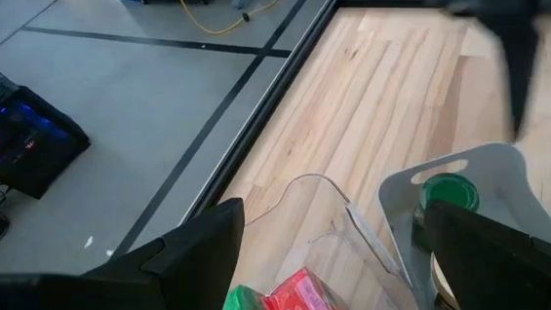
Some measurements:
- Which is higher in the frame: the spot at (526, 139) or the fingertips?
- In the frame, the spot at (526, 139) appears higher than the fingertips.
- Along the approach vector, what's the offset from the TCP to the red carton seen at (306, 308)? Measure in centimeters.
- About 7.3 cm.
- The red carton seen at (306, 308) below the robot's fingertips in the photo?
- Yes.
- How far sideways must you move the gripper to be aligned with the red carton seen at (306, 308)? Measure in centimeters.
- 1.1 cm left, roughly.
